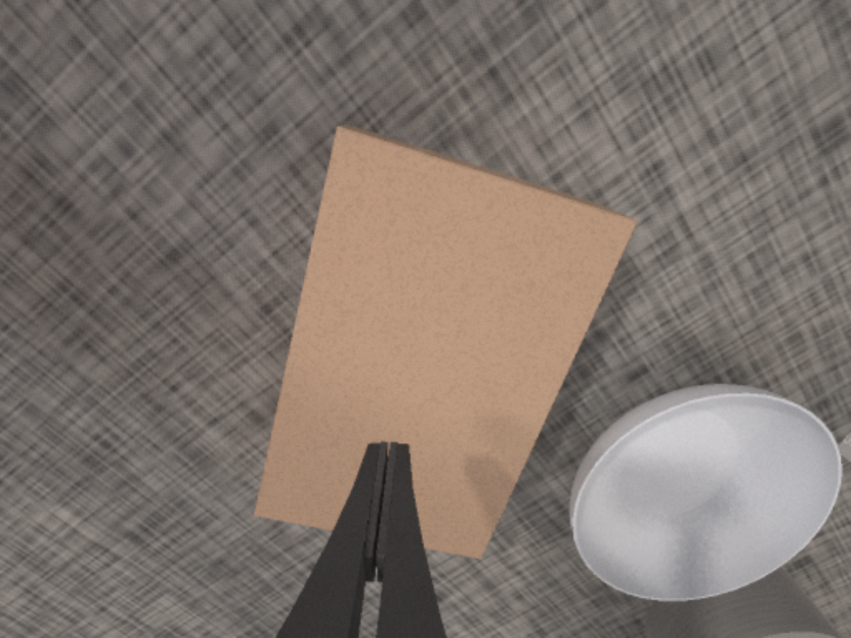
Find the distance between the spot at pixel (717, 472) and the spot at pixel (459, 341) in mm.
about 195 mm

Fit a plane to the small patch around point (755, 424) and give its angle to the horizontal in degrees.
about 31 deg

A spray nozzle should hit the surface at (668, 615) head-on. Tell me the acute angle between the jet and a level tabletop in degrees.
about 0 deg

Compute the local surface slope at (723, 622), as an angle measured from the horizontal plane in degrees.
about 90 deg

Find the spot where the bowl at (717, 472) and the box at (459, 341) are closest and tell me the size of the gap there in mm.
about 37 mm

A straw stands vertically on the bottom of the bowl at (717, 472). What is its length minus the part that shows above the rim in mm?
about 33 mm

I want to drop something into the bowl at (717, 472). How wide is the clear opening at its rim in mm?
about 133 mm

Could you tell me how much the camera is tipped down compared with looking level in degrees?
about 67 deg

